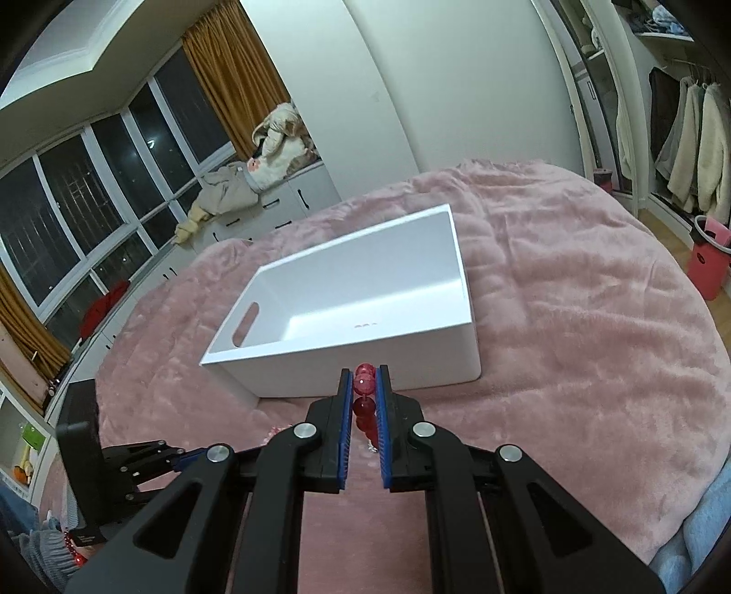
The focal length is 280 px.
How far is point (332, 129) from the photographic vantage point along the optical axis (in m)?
1.02

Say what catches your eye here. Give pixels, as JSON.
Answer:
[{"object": "red bead bracelet", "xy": [364, 383]}, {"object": "pink bin", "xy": [711, 261]}]

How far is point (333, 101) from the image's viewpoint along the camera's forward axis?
0.93 meters

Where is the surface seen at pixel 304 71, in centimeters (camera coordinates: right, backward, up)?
(-24.9, -83.4, 95.0)

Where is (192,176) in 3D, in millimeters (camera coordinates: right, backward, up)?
(-1694, -2175, 1255)

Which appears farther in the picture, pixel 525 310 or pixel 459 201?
pixel 459 201

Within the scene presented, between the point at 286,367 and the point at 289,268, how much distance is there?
0.17m

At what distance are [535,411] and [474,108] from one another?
1221 mm

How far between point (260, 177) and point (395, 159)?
87.1 centimetres

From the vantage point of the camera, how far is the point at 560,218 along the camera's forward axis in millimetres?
311

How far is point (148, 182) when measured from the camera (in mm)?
2088

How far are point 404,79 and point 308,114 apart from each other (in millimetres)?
429

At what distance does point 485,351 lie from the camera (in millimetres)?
250

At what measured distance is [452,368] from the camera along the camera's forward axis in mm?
223

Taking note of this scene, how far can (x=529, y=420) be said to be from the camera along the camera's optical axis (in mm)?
180

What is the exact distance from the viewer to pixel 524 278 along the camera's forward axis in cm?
28.6

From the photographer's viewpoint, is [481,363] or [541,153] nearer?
[481,363]

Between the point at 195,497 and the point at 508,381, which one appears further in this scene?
the point at 508,381
